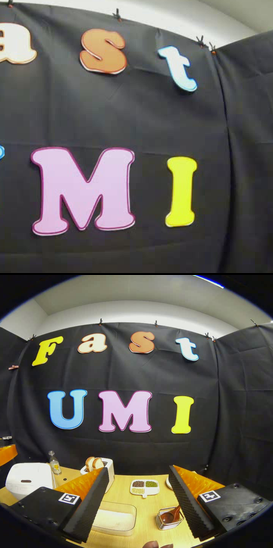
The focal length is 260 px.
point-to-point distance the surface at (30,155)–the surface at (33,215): 21.2 centimeters
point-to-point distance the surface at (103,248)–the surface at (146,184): 29.7 centimeters
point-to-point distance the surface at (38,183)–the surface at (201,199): 67.8 centimeters
